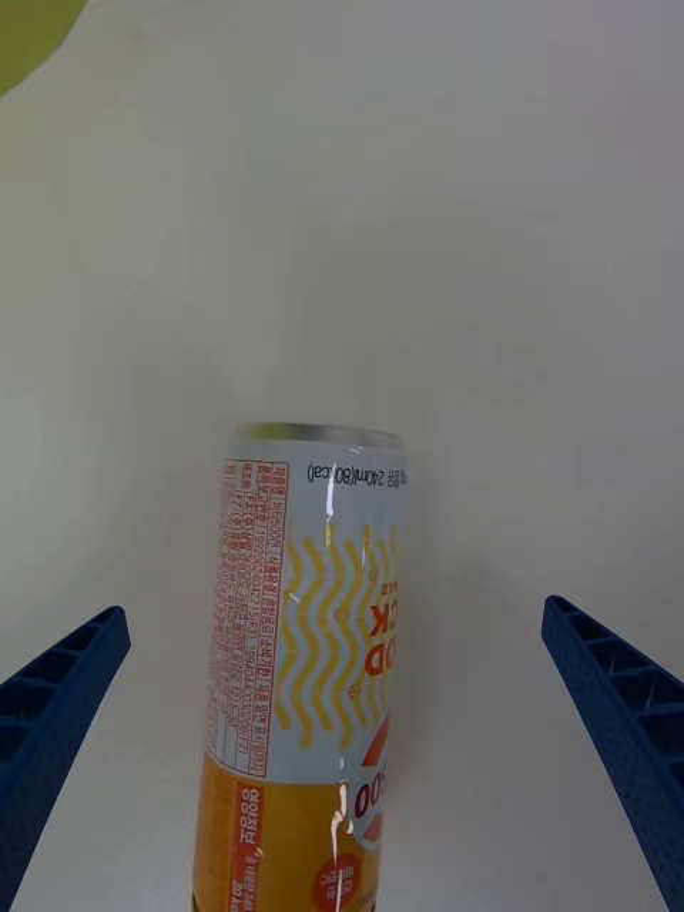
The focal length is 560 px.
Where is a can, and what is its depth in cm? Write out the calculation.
Location: (307, 670)
Edge pixels: (209, 664), (388, 677)
Size in pixels = √((388 − 209)² + (677 − 664)²) = 179 px
True size ≈ 4.8 cm
Depth = focal length × true size / size in pixels = 560 × 4.8 / 179 = 15.0 cm
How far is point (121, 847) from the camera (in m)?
0.184
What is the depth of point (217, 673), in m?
0.147
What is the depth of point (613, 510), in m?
0.177
